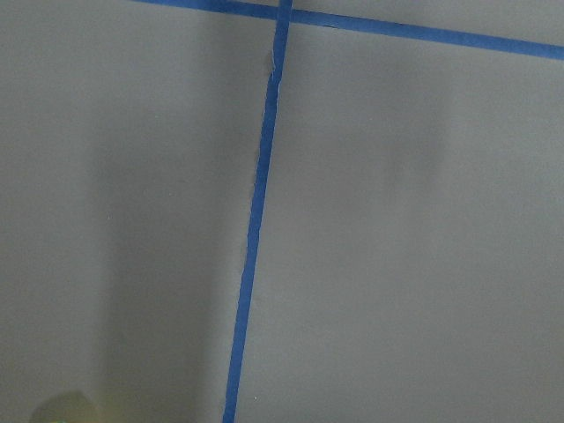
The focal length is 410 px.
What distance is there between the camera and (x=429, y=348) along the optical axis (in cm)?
33.9

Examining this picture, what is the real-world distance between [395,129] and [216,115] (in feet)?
0.465

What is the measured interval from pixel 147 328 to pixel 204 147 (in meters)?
0.157

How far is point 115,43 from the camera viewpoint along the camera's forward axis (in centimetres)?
31.7

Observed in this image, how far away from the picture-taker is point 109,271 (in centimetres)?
33.5

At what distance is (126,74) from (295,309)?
232mm

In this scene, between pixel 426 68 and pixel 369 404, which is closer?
pixel 426 68

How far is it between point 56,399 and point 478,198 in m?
0.390

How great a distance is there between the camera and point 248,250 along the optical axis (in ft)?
1.092

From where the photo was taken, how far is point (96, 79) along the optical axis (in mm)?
320

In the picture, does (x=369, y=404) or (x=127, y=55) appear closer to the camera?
(x=127, y=55)

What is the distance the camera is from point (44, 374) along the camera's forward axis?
0.344 m

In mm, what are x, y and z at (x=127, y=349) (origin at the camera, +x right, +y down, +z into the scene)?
(-131, 117, 342)

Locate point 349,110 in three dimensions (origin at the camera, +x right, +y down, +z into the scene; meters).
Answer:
(0.052, -0.078, 0.321)

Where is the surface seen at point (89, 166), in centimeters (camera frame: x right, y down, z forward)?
(-15.5, -3.5, 32.7)

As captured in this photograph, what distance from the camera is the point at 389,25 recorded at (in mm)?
313

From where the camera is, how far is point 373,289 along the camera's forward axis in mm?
335

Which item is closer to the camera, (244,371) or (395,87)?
(395,87)

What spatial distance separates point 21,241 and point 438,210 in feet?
1.116

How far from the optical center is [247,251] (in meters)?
0.333

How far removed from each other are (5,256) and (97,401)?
0.143 meters
